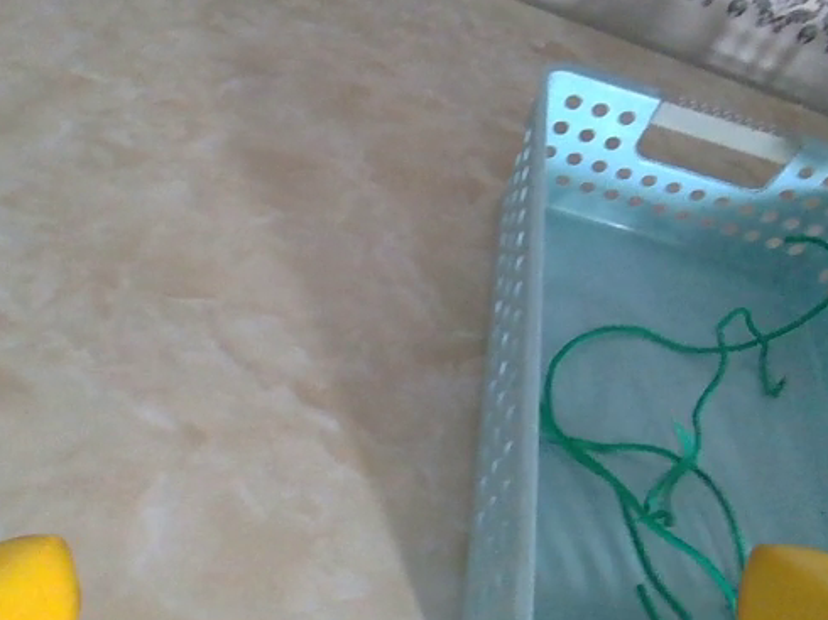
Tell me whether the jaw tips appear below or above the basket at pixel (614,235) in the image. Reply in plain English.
In the image, the jaw tips are below the basket at pixel (614,235).
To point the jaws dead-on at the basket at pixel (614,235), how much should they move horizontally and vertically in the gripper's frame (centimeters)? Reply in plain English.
To center the basket at pixel (614,235) on the tool axis, the gripper moves 12.0 centimetres to the right and 4.7 centimetres down.
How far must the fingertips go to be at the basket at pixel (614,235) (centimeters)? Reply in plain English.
The straight-line distance between the gripper tips and the basket is 33.2 centimetres.
